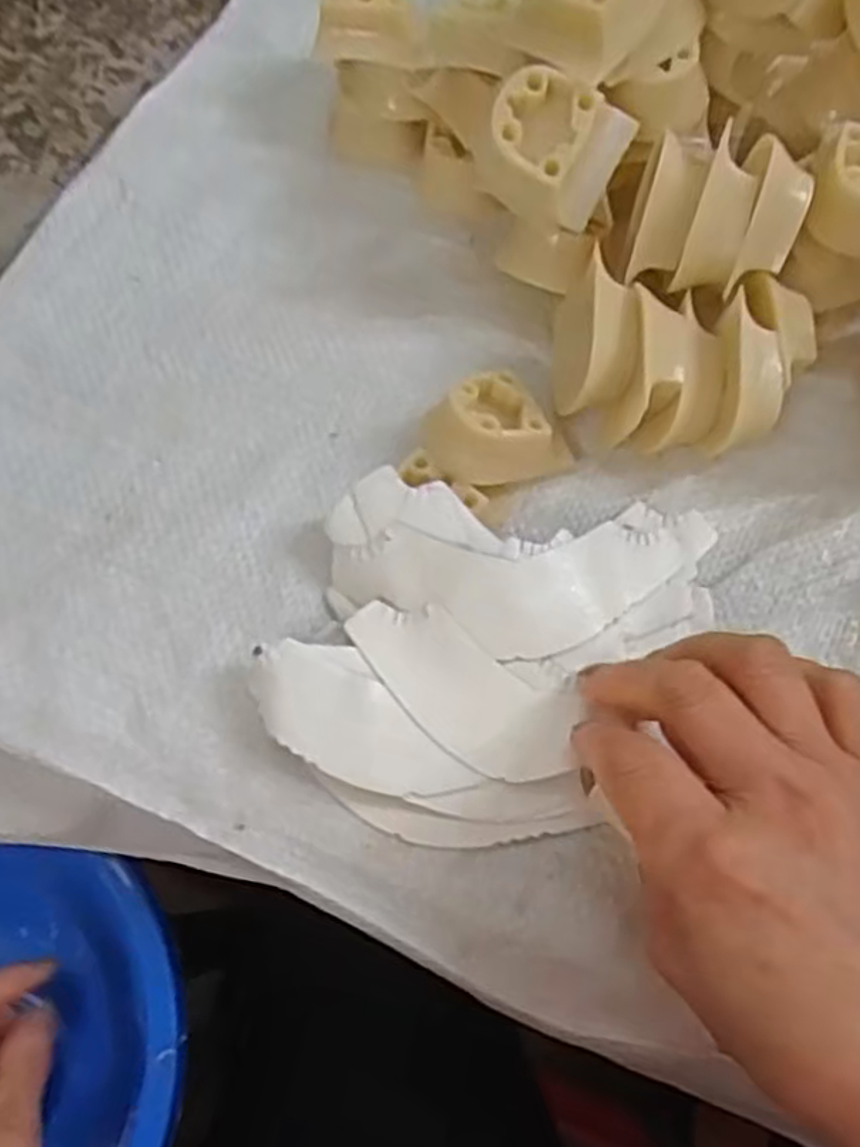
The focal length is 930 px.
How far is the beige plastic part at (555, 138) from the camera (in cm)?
29.7
